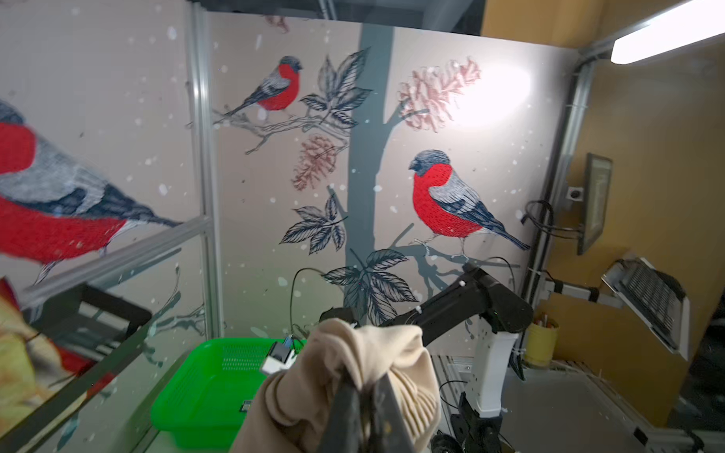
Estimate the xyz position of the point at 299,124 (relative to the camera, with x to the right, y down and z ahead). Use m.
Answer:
(-0.174, -0.266, 0.735)

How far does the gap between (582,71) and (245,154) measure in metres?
0.93

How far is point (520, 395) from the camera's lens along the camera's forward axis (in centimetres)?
81.2

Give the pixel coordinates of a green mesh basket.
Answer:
(214,383)

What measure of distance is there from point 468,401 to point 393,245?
1.349ft

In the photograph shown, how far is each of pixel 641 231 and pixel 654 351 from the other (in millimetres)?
430

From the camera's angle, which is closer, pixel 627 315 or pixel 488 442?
pixel 488 442

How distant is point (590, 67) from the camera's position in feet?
2.23

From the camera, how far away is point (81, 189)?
0.46 meters

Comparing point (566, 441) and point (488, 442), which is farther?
point (566, 441)

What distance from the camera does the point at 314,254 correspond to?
2.750ft

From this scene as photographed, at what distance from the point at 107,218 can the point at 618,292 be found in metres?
1.09

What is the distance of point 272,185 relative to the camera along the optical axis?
0.78 metres

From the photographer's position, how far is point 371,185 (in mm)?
779

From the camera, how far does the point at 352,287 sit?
87.0cm

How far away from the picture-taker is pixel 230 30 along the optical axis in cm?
67.9

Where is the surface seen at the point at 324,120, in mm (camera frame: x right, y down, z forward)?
(-104, -275, 731)

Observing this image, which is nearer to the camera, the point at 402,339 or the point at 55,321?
the point at 402,339
